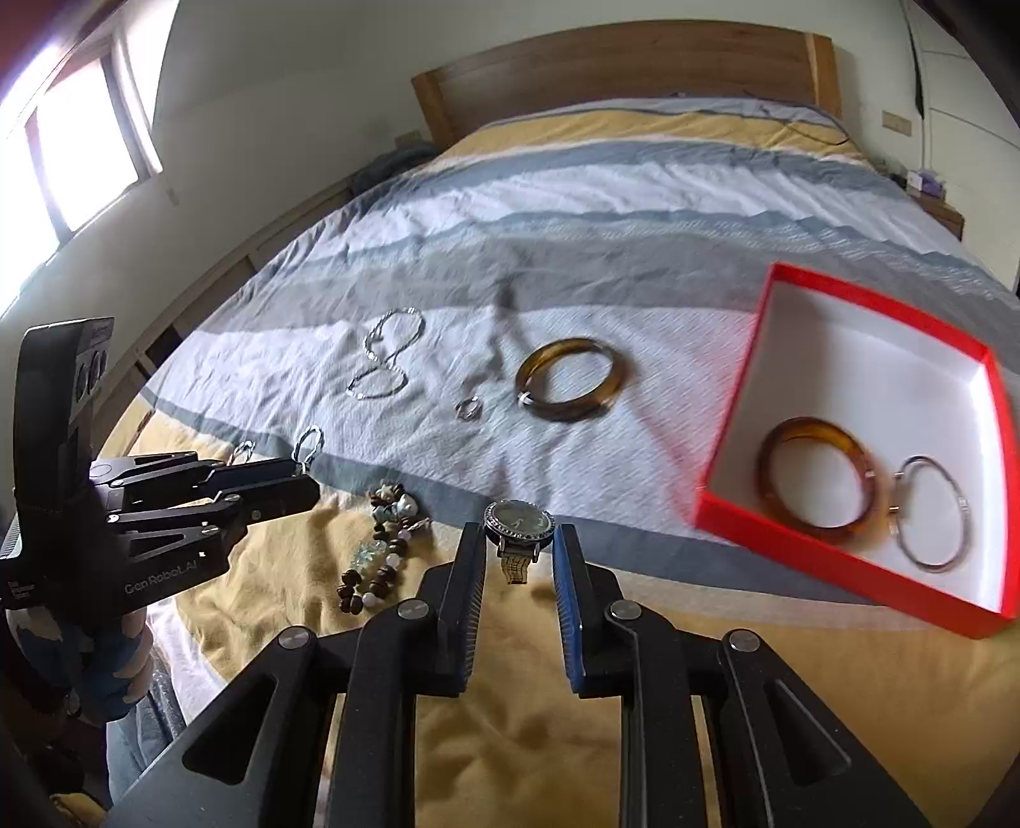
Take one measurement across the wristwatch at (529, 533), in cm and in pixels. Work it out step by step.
Physical size ≈ 2.0 cm
Edges: (497, 548), (554, 522)
Apparent size = √((554 - 497)² + (548 - 522)²) = 63 px
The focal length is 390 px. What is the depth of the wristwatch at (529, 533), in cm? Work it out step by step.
Depth = focal length · physical size / apparent size = 390 · 2.0 / 63 = 12.4 cm
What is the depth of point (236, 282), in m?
1.231
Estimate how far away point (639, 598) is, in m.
0.160
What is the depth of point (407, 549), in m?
0.209
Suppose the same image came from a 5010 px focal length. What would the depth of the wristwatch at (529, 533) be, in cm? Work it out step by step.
Depth = focal length · physical size / apparent size = 5010 · 2.0 / 63 = 159.0 cm
